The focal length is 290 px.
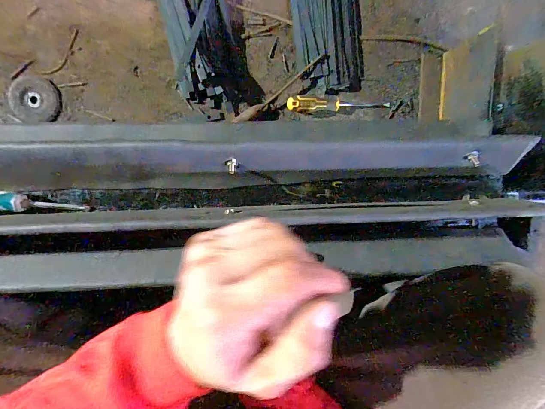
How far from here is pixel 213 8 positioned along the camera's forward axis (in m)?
0.558

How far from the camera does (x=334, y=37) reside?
0.583 m

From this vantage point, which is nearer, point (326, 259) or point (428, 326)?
point (428, 326)

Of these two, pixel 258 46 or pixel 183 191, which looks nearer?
pixel 183 191

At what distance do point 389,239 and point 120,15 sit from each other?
2.188 feet

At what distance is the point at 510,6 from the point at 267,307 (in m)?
0.773

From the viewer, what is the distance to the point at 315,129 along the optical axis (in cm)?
61.6

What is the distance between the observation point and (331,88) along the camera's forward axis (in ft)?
1.961

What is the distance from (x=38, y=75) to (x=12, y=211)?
1.305ft

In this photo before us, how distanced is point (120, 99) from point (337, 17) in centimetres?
47.2

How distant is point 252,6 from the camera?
581 mm

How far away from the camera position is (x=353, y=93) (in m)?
0.611

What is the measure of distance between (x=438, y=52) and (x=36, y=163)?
0.737 meters

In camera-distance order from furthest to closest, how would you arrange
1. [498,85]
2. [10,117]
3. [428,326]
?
[10,117]
[498,85]
[428,326]

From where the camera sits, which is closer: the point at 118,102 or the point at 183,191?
the point at 183,191

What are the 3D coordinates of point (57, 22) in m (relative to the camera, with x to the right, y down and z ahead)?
(-0.430, -0.364, 0.575)

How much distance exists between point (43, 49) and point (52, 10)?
7.8 centimetres

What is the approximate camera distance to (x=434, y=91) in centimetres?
61.8

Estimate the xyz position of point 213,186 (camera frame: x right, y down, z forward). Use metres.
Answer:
(-0.076, -0.024, 0.375)

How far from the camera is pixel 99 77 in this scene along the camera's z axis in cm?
58.2

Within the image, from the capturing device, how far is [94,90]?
1.921 ft

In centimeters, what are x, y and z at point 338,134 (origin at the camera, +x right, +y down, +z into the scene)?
(14.3, -15.3, 62.7)

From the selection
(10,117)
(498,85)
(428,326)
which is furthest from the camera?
(10,117)
